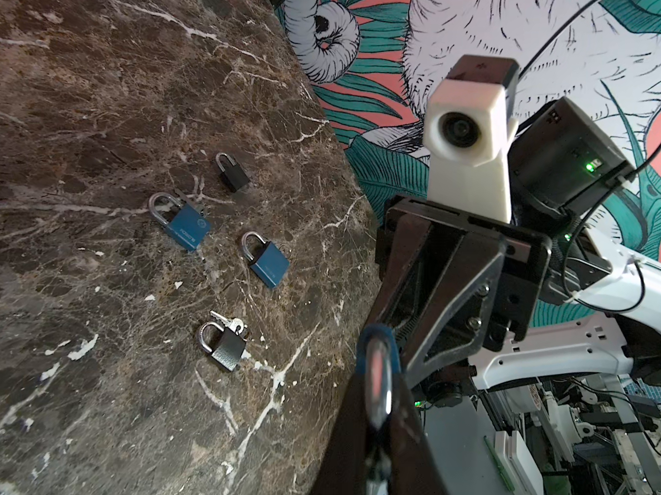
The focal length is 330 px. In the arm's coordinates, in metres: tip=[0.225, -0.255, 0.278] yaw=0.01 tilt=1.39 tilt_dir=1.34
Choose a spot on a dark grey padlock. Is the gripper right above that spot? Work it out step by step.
Dark grey padlock: at (226, 352)
Going straight down, the gripper lands at: (29, 491)
Error right in the picture ≈ 0.094 m
Error up in the picture ≈ 0.109 m
Picture right, in the arm's axes = (cos(yaw), sin(yaw)) = (cos(0.01), sin(0.01)) = (1.000, 0.010)
Picture up, in the arm's axes = (-sin(yaw), cos(yaw)) = (-0.010, 1.000)
Move = error right · picture right + error up · picture up = 0.094 · (1.000, 0.010) + 0.109 · (-0.010, 1.000) = (0.093, 0.110) m
New position = tip + move = (0.225, -0.255) + (0.093, 0.110) = (0.318, -0.145) m
Distance to move = √(0.093² + 0.110²) = 0.144 m
Lined up (within 0.02 m)? 0.144 ≥ 0.02, so no
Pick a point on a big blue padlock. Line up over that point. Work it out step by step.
Big blue padlock: at (187, 227)
Going straight down, the gripper lands at: (29, 491)
Error right in the picture ≈ 0.006 m
Error up in the picture ≈ 0.201 m
Picture right, in the arm's axes = (cos(yaw), sin(yaw)) = (cos(0.01), sin(0.01)) = (1.000, 0.010)
Picture up, in the arm's axes = (-sin(yaw), cos(yaw)) = (-0.010, 1.000)
Move = error right · picture right + error up · picture up = 0.006 · (1.000, 0.010) + 0.201 · (-0.010, 1.000) = (0.004, 0.201) m
New position = tip + move = (0.225, -0.255) + (0.004, 0.201) = (0.229, -0.054) m
Distance to move = √(0.004² + 0.201²) = 0.201 m
Already lined up (within 0.02 m)? 0.201 ≥ 0.02, so no
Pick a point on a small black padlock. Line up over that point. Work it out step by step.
Small black padlock: at (233, 175)
Going straight down, the gripper lands at: (29, 491)
Error right in the picture ≈ 0.028 m
Error up in the picture ≈ 0.303 m
Picture right, in the arm's axes = (cos(yaw), sin(yaw)) = (cos(0.01), sin(0.01)) = (1.000, 0.010)
Picture up, in the arm's axes = (-sin(yaw), cos(yaw)) = (-0.010, 1.000)
Move = error right · picture right + error up · picture up = 0.028 · (1.000, 0.010) + 0.303 · (-0.010, 1.000) = (0.025, 0.303) m
New position = tip + move = (0.225, -0.255) + (0.025, 0.303) = (0.250, 0.048) m
Distance to move = √(0.025² + 0.303²) = 0.304 m
Already lined up (within 0.02 m)? 0.304 ≥ 0.02, so no
